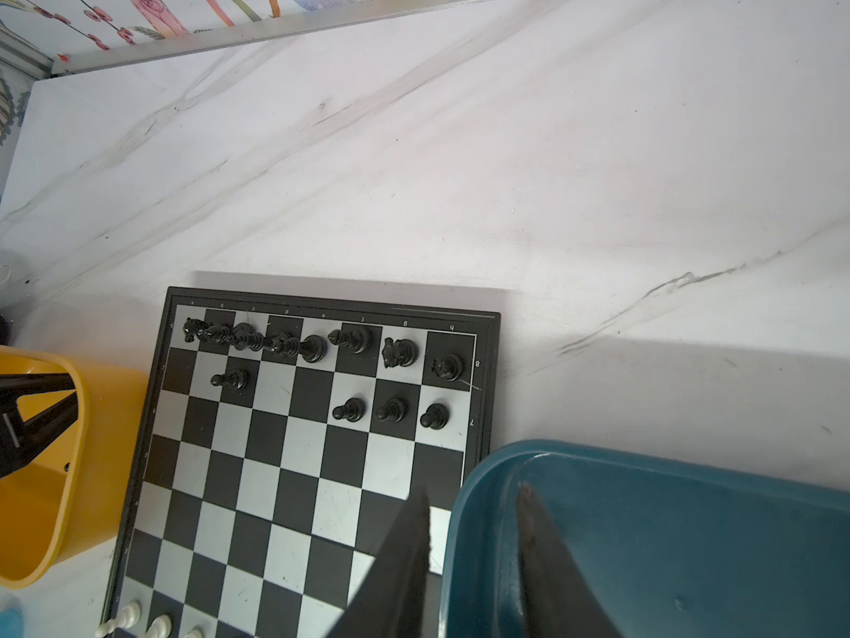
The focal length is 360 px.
Input: Pushing the yellow tray at (73, 477) from its right side in the image, would it travel toward the edge or the middle of the photo?
Output: the edge
Input: Tapping the yellow tray at (73, 477) on its right edge sends it which way, away from the centre or toward the centre of the image?
Output: away from the centre
